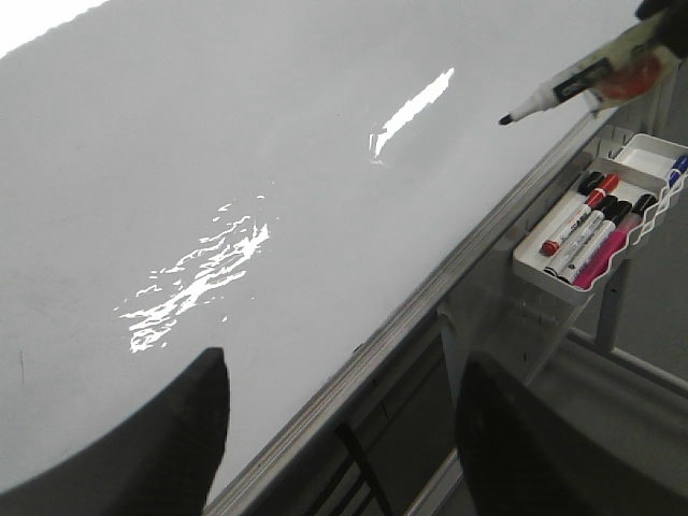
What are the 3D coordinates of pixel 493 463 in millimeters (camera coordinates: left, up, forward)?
(-25, -39, 91)

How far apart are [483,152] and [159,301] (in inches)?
10.42

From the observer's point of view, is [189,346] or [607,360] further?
[607,360]

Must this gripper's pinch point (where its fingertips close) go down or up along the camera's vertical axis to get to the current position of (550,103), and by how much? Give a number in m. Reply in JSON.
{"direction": "up", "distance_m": 0.102}

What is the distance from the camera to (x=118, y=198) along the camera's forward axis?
299 millimetres

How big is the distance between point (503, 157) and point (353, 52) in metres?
0.148

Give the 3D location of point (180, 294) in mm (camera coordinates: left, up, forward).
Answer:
(95, -33, 306)

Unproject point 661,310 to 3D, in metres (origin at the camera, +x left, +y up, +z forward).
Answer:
(-0.734, -0.170, 1.241)

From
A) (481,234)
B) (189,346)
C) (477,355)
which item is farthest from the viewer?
(481,234)

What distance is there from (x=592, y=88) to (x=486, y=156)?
149mm

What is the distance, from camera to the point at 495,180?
0.421 metres

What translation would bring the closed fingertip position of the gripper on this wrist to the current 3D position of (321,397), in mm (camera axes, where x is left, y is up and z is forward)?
(14, -68, 217)

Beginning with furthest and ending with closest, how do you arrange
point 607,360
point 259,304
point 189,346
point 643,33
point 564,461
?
point 607,360 → point 259,304 → point 189,346 → point 643,33 → point 564,461

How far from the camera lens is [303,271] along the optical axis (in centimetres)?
34.1

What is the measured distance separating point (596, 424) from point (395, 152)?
1.013 metres

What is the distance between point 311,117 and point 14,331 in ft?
0.691

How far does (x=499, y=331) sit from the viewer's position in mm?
608

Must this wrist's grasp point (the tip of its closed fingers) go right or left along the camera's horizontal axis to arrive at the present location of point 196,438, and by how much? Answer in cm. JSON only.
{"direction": "left", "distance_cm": 2.4}

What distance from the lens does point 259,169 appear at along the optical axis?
0.336 metres

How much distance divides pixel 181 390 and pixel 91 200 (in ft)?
0.771

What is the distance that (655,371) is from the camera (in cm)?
113.6

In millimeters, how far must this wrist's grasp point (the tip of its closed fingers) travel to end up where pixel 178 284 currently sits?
213

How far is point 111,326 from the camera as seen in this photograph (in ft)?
0.947

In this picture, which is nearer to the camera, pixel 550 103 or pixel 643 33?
pixel 643 33

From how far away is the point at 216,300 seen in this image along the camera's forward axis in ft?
1.032

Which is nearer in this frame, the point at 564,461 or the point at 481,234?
the point at 564,461

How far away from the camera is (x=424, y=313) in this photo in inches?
14.50
